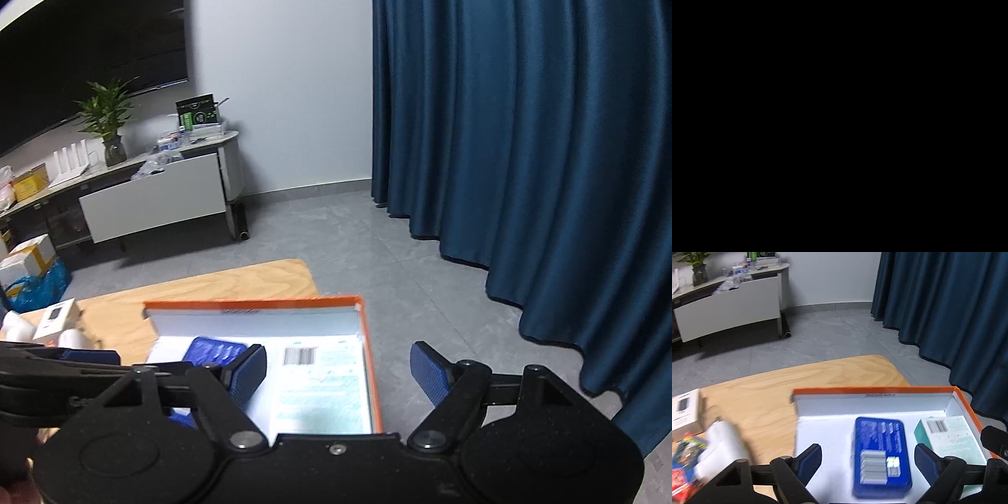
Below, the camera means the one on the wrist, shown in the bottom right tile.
grip width for the blue box at [882, 455]: 5.5 centimeters
the blue box at [882, 455] → the orange tray at [877, 389] length: 8.6 centimeters
